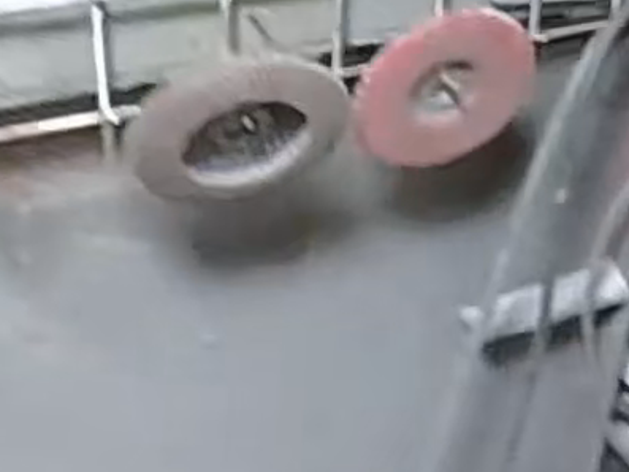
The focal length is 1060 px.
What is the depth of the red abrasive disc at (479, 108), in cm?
51.6
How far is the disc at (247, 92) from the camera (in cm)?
46.2
